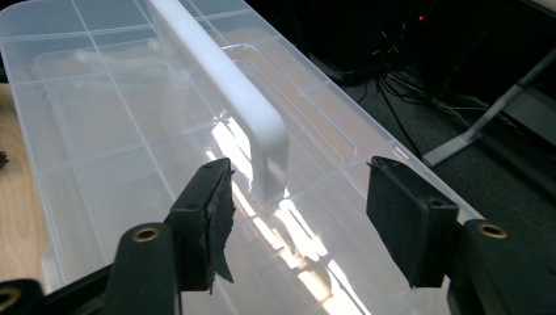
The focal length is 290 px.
Determine whether pixel [20, 167] is positioned farther from the camera than pixel [467, 42]. True or false? -> False
Is the gap between the camera and pixel [294, 25] smaller than 2 meters? True or false? -> True
How far is pixel [449, 166] from me, looking through this camera, in metres? Digits only. -> 1.40
